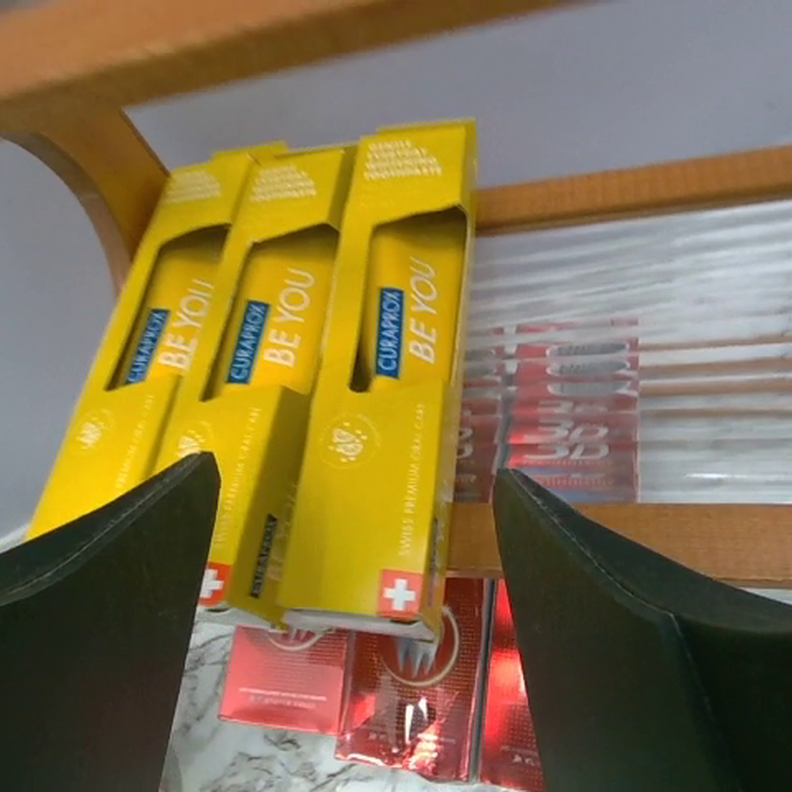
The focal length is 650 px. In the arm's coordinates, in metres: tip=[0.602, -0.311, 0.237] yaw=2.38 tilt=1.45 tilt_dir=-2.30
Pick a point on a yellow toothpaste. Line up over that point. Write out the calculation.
Yellow toothpaste: at (414, 251)
Spot straight below the gripper: (361, 504)
Offset right in the picture ≈ 0.016 m
Offset up in the picture ≈ 0.086 m
Picture right, in the arm's axes = (cos(yaw), sin(yaw)) = (cos(2.38), sin(2.38)) = (-0.724, 0.690)
Picture up, in the arm's axes = (-sin(yaw), cos(yaw)) = (-0.690, -0.724)
Move = offset right * picture right + offset up * picture up = 0.016 * (-0.724, 0.690) + 0.086 * (-0.690, -0.724) = (-0.071, -0.051) m
Target = tip + move = (0.602, -0.311) + (-0.071, -0.051) = (0.531, -0.362) m
Distance to move = sqrt((-0.071)^2 + (-0.051)^2) = 0.087 m
Lined up before the move (within 0.02 m)? 0.087 >= 0.02, so no
